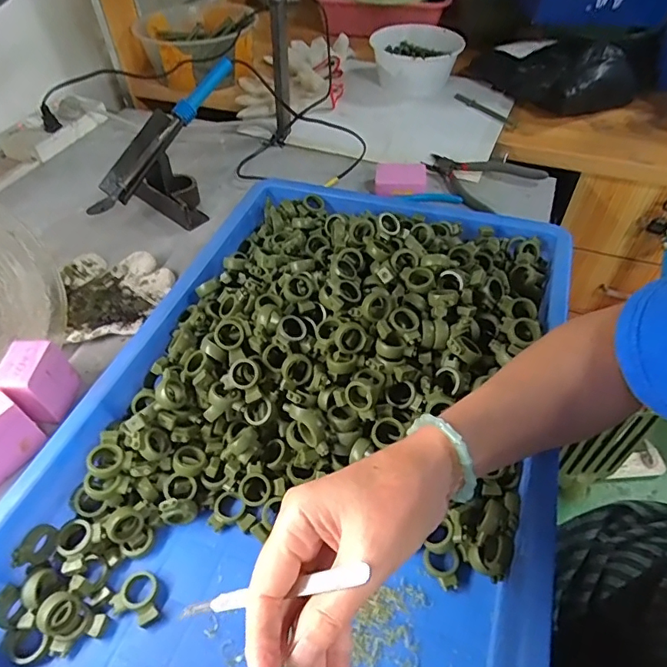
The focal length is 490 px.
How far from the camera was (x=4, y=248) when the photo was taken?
0.489 meters

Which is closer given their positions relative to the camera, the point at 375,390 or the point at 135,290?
the point at 375,390

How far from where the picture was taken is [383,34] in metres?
0.978

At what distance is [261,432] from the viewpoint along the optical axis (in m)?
0.422

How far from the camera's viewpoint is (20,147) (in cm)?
84.4

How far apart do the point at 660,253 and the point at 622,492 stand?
2.126 ft

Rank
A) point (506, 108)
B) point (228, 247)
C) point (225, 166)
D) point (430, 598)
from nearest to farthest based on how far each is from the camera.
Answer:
1. point (430, 598)
2. point (228, 247)
3. point (225, 166)
4. point (506, 108)

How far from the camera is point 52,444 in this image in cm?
38.2

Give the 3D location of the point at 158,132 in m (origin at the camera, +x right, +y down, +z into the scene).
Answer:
(-0.236, -0.272, 0.656)

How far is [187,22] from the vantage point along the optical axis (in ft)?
3.438

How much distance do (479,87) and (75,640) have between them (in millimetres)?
1020

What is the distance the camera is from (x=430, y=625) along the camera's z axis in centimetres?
34.9

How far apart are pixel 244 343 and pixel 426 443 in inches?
8.52

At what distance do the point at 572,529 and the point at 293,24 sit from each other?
1.207 m

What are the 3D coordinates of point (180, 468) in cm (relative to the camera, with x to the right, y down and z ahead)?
(-12.5, 11.1, 39.9)

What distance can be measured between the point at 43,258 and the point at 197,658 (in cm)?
40.6

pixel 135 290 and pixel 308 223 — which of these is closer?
pixel 308 223

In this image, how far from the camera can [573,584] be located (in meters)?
0.433

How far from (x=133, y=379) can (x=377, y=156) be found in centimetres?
54.8

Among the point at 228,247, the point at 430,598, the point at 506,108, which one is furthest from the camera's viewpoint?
the point at 506,108

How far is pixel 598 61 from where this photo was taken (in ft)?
2.667

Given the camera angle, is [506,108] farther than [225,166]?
Yes

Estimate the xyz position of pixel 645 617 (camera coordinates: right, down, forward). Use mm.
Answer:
(240, 219, 374)
